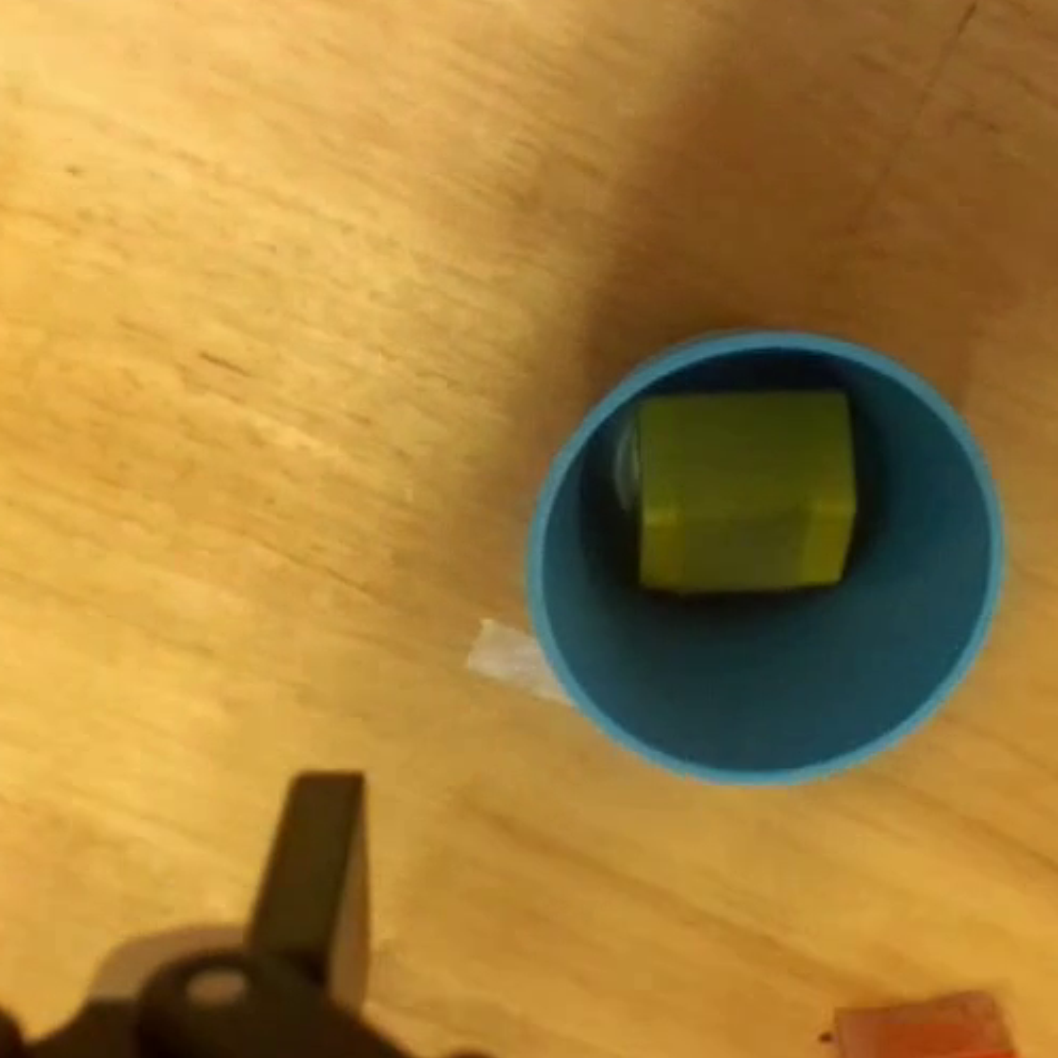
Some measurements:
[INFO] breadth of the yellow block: 47 millimeters
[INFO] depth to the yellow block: 312 millimeters
